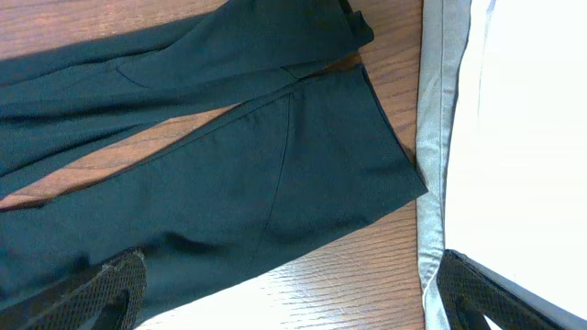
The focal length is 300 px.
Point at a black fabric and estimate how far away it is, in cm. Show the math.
Location: (292, 170)
Edges: (154, 28), (223, 288)
Apparent span = sqrt((223 - 154)**2 + (288 - 28)**2) = 269 px
True span ~ 23.4 cm
Distance from the camera = focal length * true span / apparent span = 300 * 23.4 / 269 = 26.1 cm
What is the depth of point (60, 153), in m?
0.263
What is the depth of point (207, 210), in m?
0.257
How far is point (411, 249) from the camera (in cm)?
24.9
